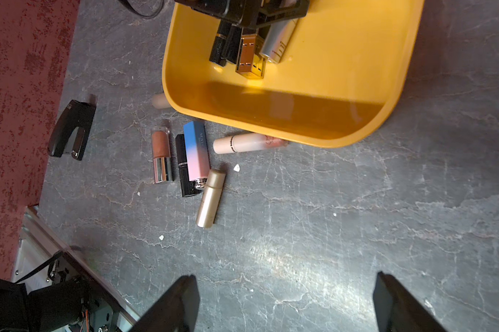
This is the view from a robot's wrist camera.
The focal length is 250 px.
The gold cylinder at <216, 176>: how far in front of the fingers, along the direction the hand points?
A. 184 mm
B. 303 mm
A. 184 mm
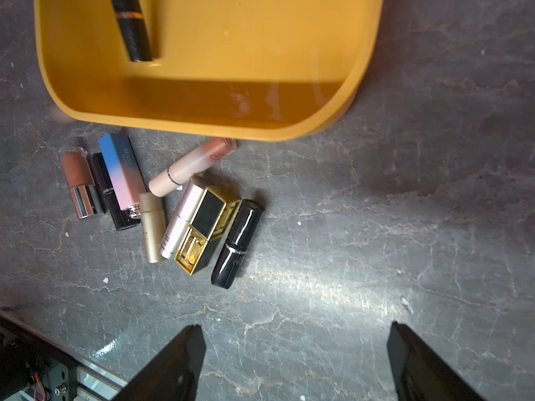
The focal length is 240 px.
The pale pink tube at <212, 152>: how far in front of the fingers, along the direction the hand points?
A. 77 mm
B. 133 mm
B. 133 mm
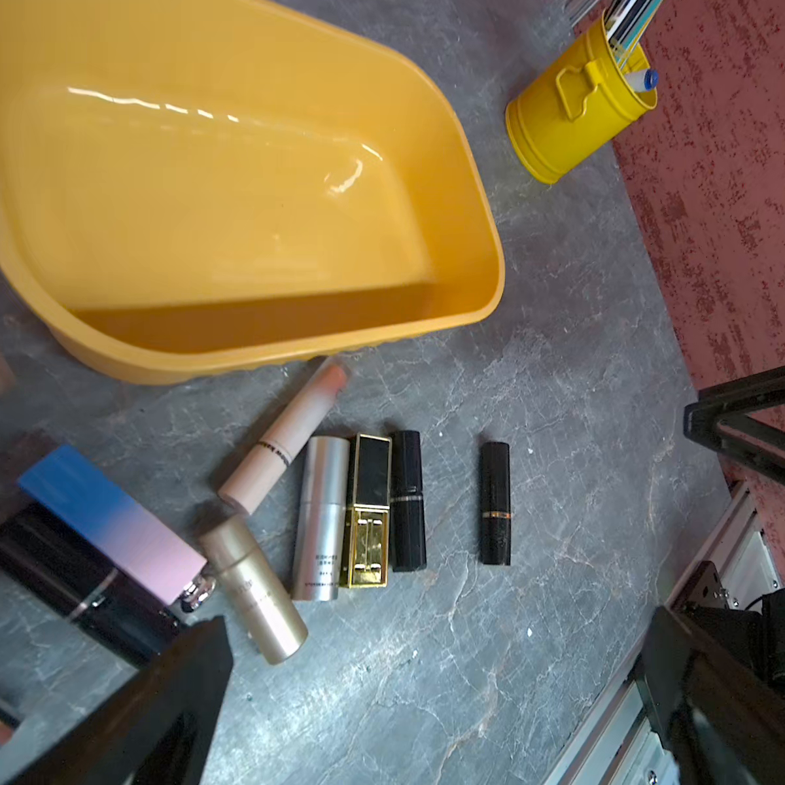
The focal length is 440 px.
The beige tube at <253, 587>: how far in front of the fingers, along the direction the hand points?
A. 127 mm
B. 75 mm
B. 75 mm
